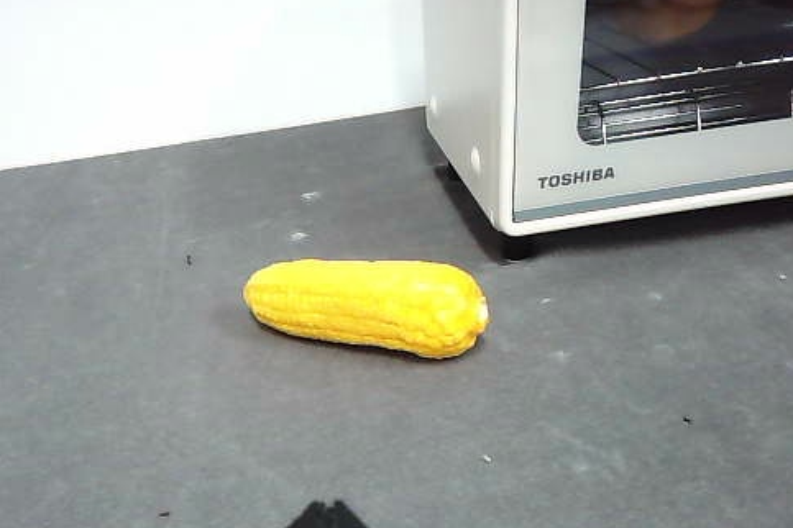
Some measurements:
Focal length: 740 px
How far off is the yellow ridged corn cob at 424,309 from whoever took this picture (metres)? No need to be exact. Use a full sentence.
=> The yellow ridged corn cob at 424,309 is at a depth of 0.34 metres.
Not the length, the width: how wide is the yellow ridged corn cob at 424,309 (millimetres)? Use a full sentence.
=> The physical width of the yellow ridged corn cob at 424,309 comes out to 41 millimetres.
